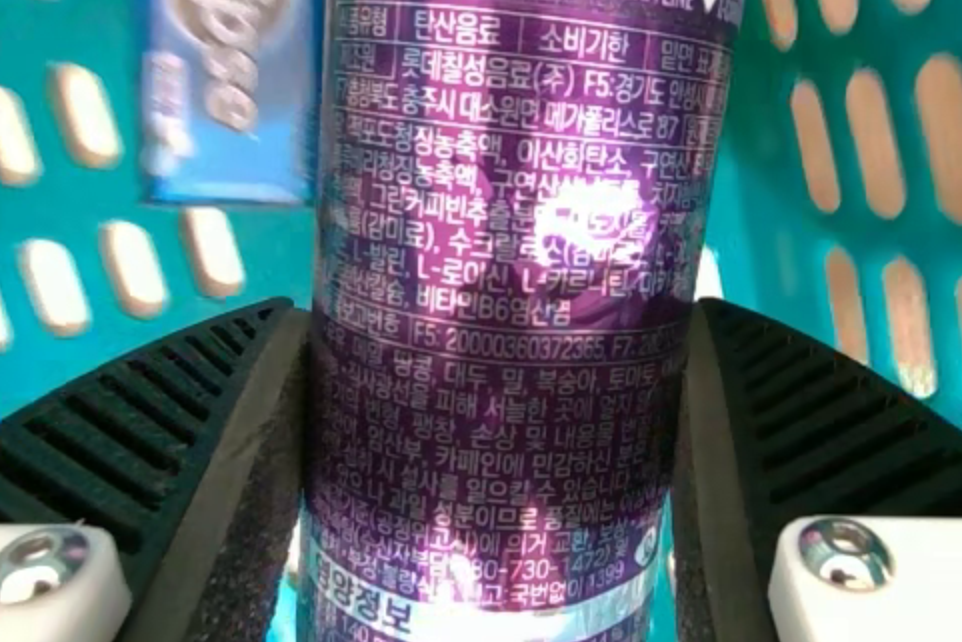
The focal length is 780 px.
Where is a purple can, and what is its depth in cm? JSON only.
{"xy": [507, 185], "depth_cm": 9.0}
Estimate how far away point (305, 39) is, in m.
0.15
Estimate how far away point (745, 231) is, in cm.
18.1
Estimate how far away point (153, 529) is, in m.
0.08
